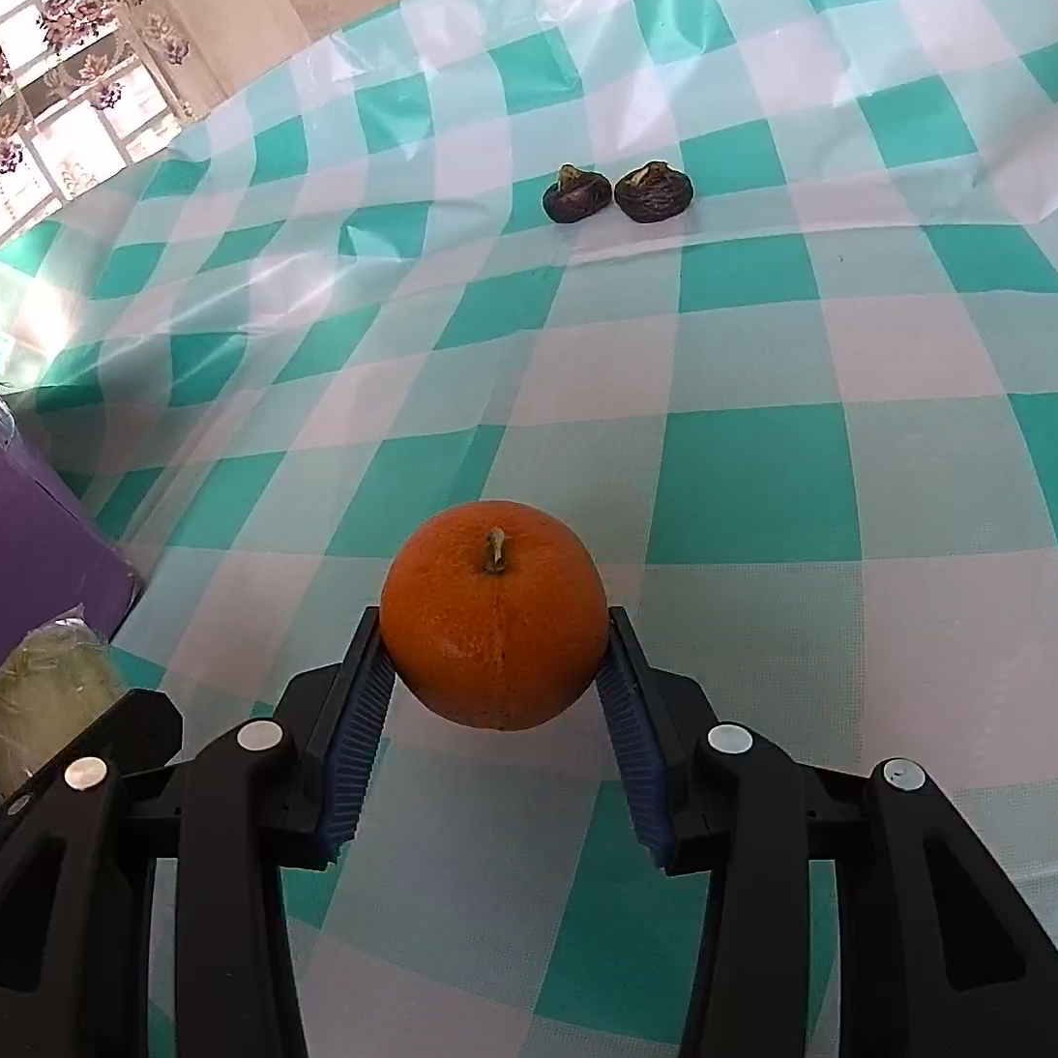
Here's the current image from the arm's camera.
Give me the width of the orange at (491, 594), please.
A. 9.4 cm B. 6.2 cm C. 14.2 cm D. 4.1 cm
D
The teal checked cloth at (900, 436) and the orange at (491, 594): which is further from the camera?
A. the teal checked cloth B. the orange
A
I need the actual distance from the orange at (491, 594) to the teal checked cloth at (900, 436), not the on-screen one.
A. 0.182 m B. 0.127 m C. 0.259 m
B
